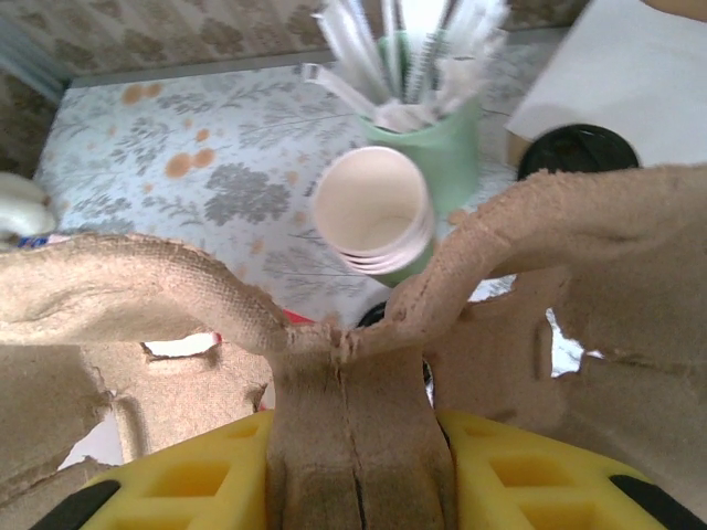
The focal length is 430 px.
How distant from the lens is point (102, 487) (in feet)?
0.20

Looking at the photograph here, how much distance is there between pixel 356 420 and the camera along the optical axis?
0.235 feet

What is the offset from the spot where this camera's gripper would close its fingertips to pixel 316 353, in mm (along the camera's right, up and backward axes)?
(-8, 20, 17)

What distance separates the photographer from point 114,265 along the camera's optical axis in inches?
2.95

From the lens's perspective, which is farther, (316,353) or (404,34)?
(404,34)

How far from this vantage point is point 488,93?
1.641 ft

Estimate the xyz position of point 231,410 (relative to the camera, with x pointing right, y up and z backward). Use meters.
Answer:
(-0.037, -0.043, -0.127)

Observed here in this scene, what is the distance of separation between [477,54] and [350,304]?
0.28m

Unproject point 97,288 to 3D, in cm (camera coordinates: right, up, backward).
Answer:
(-4.8, -0.4, -7.9)

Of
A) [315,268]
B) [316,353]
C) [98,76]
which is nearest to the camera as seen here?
[316,353]

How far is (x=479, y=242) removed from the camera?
0.08m

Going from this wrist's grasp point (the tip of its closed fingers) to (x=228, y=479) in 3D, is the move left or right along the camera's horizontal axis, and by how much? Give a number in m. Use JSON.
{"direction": "left", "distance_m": 0.020}

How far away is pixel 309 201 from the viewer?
52.2 centimetres

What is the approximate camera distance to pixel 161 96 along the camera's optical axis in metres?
0.65

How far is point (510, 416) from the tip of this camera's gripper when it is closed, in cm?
4.4

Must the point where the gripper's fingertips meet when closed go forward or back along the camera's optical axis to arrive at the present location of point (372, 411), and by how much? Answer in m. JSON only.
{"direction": "back", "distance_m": 0.021}

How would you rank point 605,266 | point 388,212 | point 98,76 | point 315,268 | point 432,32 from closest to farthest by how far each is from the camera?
point 605,266 → point 432,32 → point 388,212 → point 315,268 → point 98,76

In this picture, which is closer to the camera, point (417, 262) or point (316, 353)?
point (316, 353)

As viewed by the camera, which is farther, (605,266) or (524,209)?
(605,266)

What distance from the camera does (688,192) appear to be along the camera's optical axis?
0.08m

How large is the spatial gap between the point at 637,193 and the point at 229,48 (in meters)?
0.69

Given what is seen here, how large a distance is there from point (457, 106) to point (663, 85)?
0.24 metres

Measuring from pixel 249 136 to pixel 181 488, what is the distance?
0.56m

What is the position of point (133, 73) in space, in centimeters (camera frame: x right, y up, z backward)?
(-36.7, 31.4, -70.1)

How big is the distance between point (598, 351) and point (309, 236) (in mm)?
410

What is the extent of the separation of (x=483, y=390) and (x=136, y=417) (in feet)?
0.33

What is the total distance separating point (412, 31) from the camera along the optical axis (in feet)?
1.14
